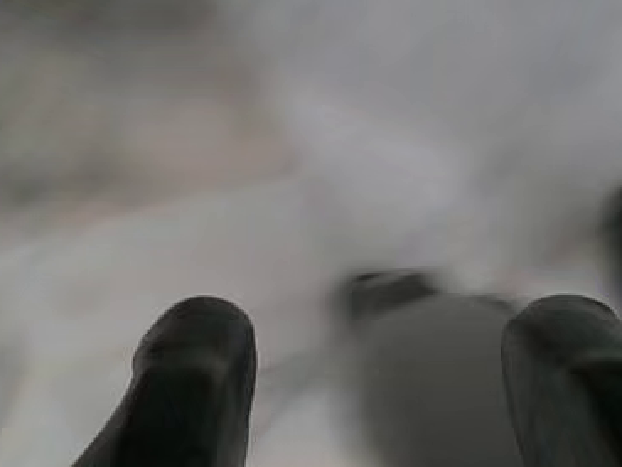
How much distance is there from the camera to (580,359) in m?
0.077

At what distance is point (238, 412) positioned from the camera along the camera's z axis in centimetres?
7.6

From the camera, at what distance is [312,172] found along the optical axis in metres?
0.568

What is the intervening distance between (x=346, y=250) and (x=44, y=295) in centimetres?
25.7

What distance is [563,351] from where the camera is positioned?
0.263 feet

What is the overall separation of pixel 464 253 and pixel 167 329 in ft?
1.680

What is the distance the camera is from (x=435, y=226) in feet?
1.882

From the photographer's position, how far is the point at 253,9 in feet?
1.828

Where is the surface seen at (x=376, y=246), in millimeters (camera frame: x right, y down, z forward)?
(55, 12, 575)

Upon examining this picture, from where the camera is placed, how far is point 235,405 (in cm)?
7.5

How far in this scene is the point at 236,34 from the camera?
56.0 centimetres

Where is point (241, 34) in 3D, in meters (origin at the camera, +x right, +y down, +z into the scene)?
(-0.054, -0.156, 0.560)

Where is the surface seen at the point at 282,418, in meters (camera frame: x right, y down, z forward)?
(-0.024, 0.160, 0.588)

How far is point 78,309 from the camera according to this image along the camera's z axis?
0.586 metres
